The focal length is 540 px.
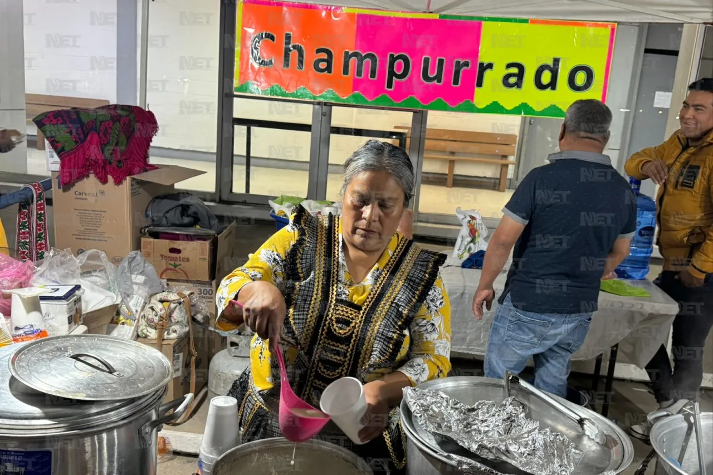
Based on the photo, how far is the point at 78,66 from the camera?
5129mm

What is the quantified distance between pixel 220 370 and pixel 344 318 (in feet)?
5.47

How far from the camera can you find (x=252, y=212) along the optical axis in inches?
191

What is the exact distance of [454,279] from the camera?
118 inches

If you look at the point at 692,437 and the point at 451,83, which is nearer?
the point at 692,437

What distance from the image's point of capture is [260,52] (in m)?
3.92

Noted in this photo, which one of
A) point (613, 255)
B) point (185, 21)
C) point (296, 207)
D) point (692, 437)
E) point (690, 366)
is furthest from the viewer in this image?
point (185, 21)

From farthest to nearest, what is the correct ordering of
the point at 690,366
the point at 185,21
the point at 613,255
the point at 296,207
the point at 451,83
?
1. the point at 185,21
2. the point at 451,83
3. the point at 690,366
4. the point at 613,255
5. the point at 296,207

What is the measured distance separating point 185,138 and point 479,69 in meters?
3.22

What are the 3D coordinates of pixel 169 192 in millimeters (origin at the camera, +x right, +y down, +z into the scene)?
(-1229, -293, 3570)

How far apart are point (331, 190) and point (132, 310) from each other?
8.16ft

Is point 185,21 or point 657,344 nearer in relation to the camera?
point 657,344

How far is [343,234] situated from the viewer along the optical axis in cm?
147

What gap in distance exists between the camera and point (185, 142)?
5.71 metres

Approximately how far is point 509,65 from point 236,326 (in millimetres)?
3133

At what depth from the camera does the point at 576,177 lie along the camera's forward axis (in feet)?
7.14

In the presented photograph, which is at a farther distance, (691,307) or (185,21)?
(185,21)

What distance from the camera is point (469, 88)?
3.86 metres

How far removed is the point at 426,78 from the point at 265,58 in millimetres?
1176

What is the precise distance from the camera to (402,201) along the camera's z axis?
141 cm

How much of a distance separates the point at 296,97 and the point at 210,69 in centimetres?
153

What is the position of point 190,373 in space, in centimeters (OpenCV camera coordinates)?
(-91, 74, 297)

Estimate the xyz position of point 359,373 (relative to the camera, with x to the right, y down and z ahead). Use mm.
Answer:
(8, 351, 1400)
